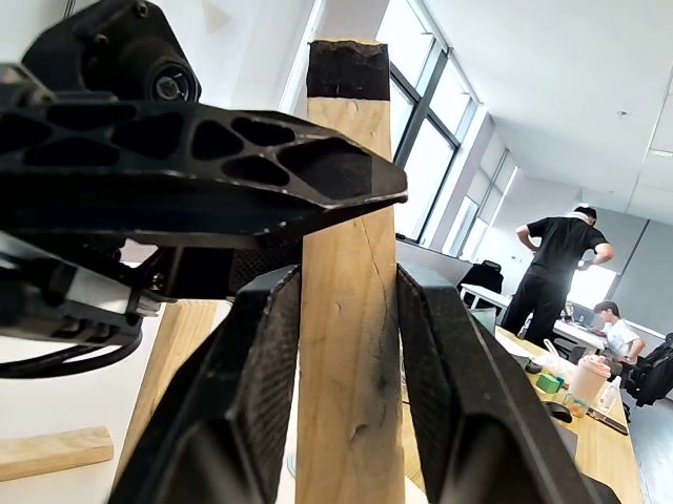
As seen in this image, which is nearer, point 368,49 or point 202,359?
point 202,359

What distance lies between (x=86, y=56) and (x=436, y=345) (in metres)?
0.174

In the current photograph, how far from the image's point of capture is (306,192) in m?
0.066

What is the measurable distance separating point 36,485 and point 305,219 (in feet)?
1.412

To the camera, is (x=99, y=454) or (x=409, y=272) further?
(x=99, y=454)

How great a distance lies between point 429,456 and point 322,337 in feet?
0.128

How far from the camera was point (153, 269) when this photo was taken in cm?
12.6

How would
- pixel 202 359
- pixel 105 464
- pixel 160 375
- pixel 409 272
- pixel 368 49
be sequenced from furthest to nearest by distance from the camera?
pixel 105 464 > pixel 160 375 > pixel 368 49 > pixel 409 272 > pixel 202 359

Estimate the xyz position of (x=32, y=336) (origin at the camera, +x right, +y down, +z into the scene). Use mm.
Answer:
(-101, 25, 102)

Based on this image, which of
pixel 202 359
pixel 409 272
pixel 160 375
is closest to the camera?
pixel 202 359

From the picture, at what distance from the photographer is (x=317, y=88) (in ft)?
0.348

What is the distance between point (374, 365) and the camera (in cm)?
9.0

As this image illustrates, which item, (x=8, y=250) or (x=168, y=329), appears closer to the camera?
(x=8, y=250)

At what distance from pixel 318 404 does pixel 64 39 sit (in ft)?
0.569

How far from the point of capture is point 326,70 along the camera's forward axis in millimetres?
106

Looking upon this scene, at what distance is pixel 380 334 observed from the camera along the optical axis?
0.299ft

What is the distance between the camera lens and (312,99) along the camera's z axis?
0.345 ft

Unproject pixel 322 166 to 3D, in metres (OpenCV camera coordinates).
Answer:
(-0.005, -0.021, 0.073)

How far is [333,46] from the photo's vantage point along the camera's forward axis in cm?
10.7

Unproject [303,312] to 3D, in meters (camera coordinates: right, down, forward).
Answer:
(-0.012, 0.015, 0.091)

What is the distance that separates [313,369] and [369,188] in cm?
5.1

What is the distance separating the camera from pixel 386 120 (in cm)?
10.5

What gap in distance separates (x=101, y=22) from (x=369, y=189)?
0.496ft
